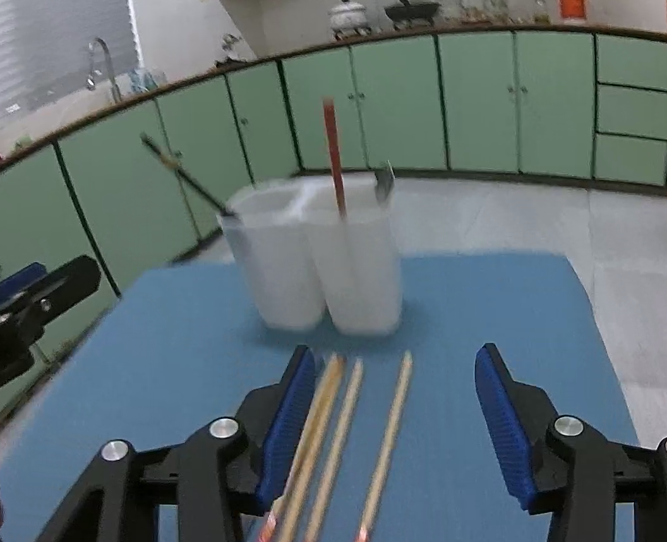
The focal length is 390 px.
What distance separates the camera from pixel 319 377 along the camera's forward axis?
310 millimetres

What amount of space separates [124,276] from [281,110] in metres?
1.27

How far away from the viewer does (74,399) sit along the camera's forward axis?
33.8 centimetres

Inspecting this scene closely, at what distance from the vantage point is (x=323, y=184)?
1.097 ft

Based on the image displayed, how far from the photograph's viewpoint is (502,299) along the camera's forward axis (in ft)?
1.11

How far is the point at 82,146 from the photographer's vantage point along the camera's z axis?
3.873ft

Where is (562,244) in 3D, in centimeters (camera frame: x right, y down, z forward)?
(80.9, -9.1, 120.9)

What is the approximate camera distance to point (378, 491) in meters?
0.21

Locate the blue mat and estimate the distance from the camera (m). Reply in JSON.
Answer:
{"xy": [193, 328], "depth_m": 0.403}

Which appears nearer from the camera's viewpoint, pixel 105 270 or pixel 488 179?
pixel 105 270

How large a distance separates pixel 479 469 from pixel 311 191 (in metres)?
0.25

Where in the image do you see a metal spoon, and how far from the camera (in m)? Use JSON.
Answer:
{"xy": [384, 184], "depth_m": 0.301}

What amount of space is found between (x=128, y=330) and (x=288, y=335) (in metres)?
0.22

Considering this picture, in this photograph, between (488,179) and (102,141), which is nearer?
(102,141)

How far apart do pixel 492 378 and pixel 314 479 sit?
0.604ft

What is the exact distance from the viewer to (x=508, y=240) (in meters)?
1.31

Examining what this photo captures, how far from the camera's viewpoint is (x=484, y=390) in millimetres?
100

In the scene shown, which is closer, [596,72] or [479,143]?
[596,72]

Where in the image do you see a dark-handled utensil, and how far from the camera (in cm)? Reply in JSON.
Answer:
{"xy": [186, 177], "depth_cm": 30.0}

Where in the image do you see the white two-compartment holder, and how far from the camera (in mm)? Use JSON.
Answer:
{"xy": [326, 259], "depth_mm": 304}

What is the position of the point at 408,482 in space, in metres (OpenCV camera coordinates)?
(0.042, 0.134, 0.215)
